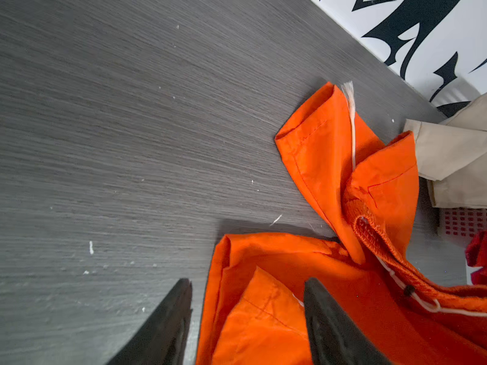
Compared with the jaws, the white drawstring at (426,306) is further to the right in the image.
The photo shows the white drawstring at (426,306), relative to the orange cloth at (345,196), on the right.
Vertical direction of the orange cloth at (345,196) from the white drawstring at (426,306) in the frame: up
